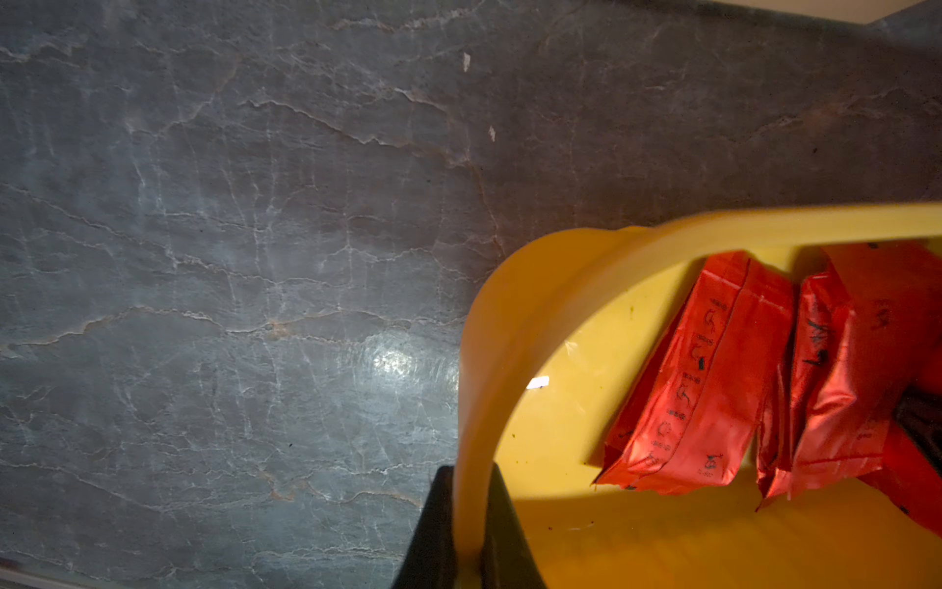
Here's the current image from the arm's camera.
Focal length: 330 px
Please report the left/right offset of the bag at (x=678, y=438) from the gripper.
A) right 3.3 inches
B) left 3.3 inches
A) right 3.3 inches
Checking: how far is the bag at (x=678, y=438) from my camera right now?
A) 5.2 inches
B) 27.5 inches
C) 9.1 inches
D) 15.8 inches
A) 5.2 inches
